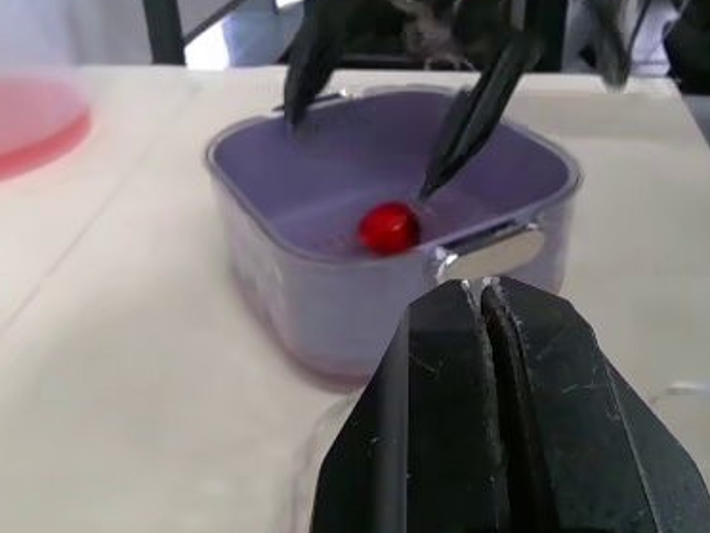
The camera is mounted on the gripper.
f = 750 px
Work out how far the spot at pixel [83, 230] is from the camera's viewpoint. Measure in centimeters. 46.5
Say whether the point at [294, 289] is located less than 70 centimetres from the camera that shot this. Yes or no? yes
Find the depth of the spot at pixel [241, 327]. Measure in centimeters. 37.2
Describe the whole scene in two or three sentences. A purple container with rounded corners and metallic clasps sits on a pale tabletop, holding a small shiny red object. Black gripper fingers reach into it from the far side, while another pair of black jaws points at it from the foreground. A pinkish-red item is partly visible at the left edge, and the background is blurry.
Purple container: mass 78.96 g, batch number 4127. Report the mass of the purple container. The purple container has a mass of 78.96 g.
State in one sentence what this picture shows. A dark gripper in the foreground faces a purple container on a pale table, with a shiny red object inside the container and another dark gripper reaching in from behind.
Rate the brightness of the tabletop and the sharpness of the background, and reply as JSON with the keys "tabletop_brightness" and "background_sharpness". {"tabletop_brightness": "bright", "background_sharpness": "blurry"}
